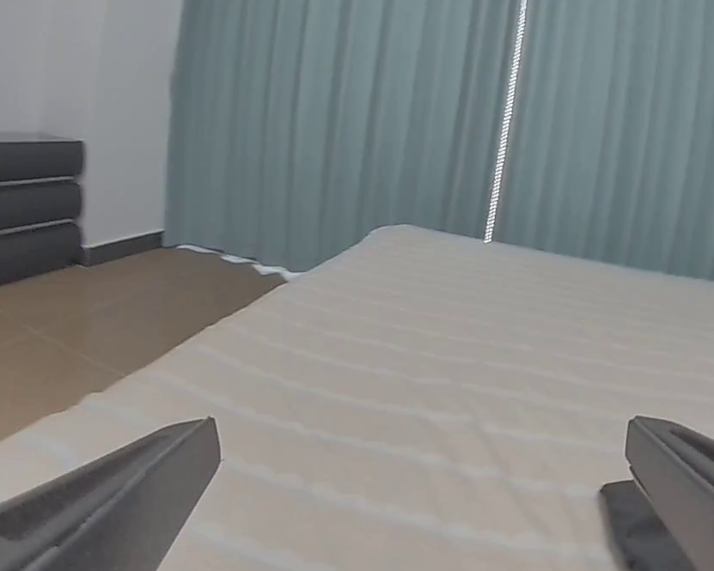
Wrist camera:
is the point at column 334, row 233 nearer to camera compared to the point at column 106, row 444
no
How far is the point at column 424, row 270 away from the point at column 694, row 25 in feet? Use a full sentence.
The distance from the point at column 424, row 270 to the point at column 694, row 25 is 5.1 feet.
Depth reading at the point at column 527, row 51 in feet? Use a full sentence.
The camera sees the point at column 527, row 51 at a depth of 5.0 feet.
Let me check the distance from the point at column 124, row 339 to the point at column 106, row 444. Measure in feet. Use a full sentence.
The Euclidean distance from the point at column 124, row 339 to the point at column 106, row 444 measures 3.6 feet.
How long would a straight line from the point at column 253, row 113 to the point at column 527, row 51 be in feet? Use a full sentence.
The distance from the point at column 253, row 113 to the point at column 527, row 51 is 4.1 feet.
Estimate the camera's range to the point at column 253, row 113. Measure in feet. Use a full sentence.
Measured from the camera, the point at column 253, row 113 is 6.5 feet away.
